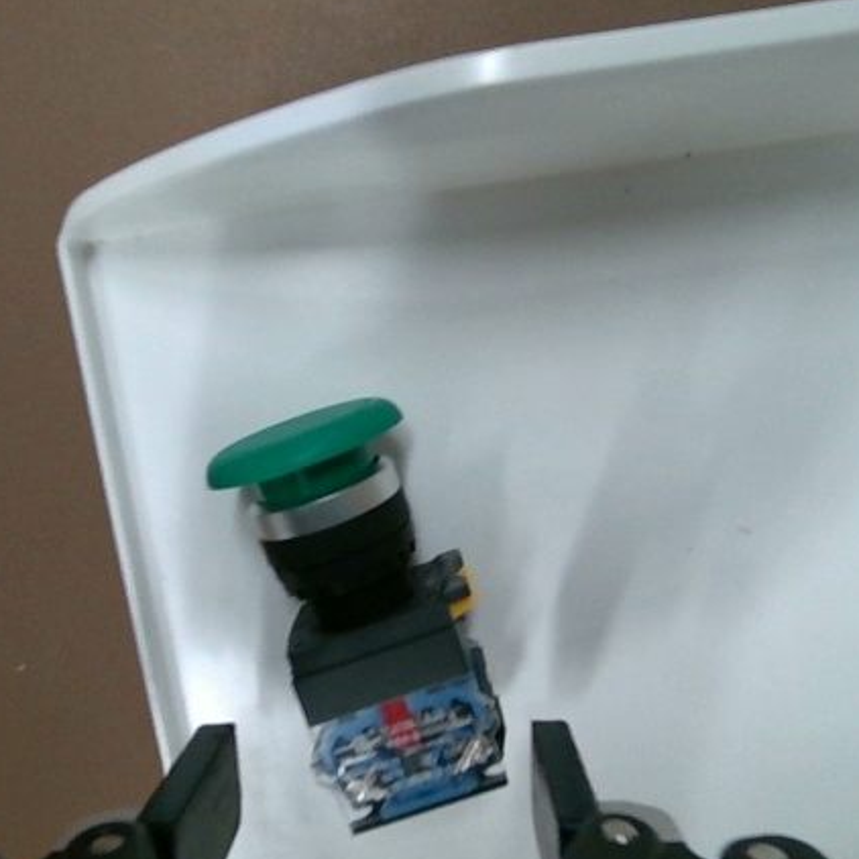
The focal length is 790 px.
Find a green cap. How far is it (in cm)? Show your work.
Pixel: (304, 456)
Endpoints: (225, 488), (395, 424)
Size in the image = sqrt((395 - 225)**2 + (488 - 424)**2) = 182 px
Real size ~ 4.7 cm
Depth = focal length * real size / size in the image = 790 * 4.7 / 182 = 20.4 cm
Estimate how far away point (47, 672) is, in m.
0.256
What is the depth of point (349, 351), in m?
0.233
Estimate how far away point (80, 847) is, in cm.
11.1
